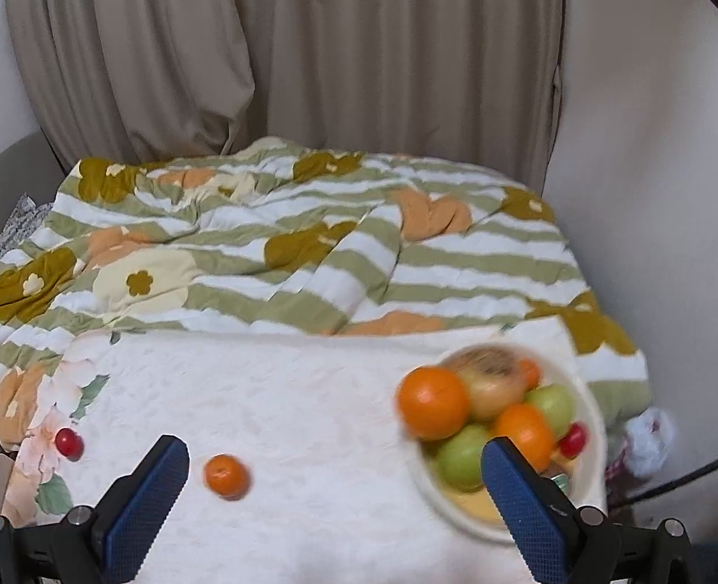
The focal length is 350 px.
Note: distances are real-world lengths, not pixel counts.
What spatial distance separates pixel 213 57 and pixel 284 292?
961 millimetres

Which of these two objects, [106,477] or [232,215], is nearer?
[106,477]

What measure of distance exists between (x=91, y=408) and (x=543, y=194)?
4.878 ft

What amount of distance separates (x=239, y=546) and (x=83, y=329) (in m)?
0.685

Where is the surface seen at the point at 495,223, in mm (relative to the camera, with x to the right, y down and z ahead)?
(367, -192, 886)

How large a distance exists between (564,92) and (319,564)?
1419 millimetres

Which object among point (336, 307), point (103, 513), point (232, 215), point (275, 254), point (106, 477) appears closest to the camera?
point (103, 513)

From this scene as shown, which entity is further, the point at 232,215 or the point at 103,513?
the point at 232,215

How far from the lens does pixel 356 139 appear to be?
131.7 centimetres

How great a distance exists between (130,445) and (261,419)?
0.474 feet

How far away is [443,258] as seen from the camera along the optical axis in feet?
2.622

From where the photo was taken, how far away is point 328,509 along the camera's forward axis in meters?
0.246

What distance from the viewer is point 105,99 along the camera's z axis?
3.243ft

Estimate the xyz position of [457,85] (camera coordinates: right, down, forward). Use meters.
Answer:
(0.377, -0.788, 1.116)

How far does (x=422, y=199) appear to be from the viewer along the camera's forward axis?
0.896 metres

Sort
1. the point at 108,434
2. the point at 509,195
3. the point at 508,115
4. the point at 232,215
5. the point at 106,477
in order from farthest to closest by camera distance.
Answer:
the point at 508,115
the point at 509,195
the point at 232,215
the point at 108,434
the point at 106,477

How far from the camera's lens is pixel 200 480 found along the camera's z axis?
25.6 centimetres

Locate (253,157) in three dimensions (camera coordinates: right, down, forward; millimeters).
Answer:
(-356, -481, 1127)

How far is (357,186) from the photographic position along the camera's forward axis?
101.6cm

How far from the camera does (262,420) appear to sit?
0.998 feet

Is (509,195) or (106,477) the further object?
(509,195)

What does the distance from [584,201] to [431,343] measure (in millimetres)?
925

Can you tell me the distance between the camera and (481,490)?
253mm
